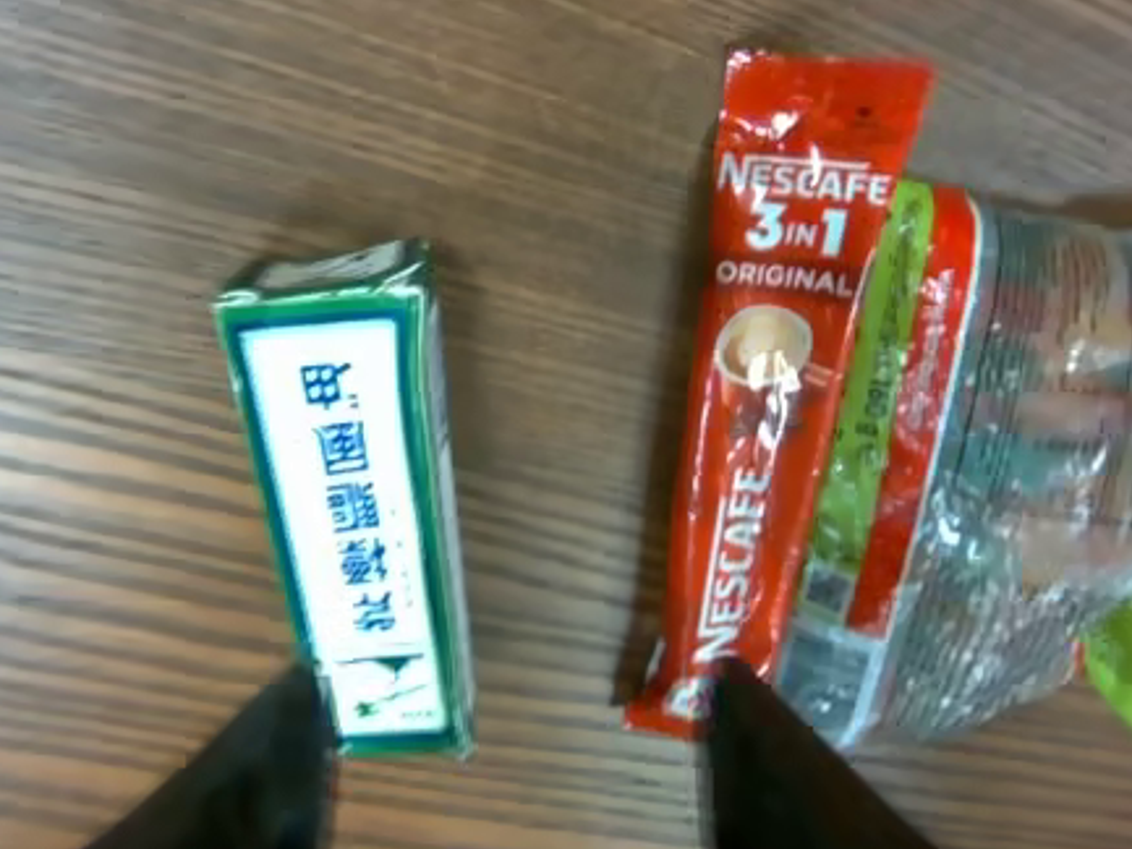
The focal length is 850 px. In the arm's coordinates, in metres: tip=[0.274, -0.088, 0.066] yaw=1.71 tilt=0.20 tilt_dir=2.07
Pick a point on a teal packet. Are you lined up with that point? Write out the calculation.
Teal packet: at (367, 625)
Going straight down, the gripper lands at: (441, 422)
Offset right in the picture ≈ -0.016 m
Offset up in the picture ≈ -0.020 m
Picture right, in the arm's axes = (cos(yaw), sin(yaw)) = (cos(1.71), sin(1.71)) = (-0.139, 0.990)
Picture up, in the arm's axes = (-sin(yaw), cos(yaw)) = (-0.990, -0.139)
Move = offset right × picture right + offset up × picture up = -0.016 × (-0.139, 0.990) + (-0.020) × (-0.990, -0.139) = (0.022, -0.013) m
Goal = tip + move = (0.274, -0.088) + (0.022, -0.013) = (0.296, -0.101) m
Length of the move = √(0.022² + (-0.013)²) = 0.026 m
Lined up (within 0.02 m)? 0.026 ≥ 0.02, so no
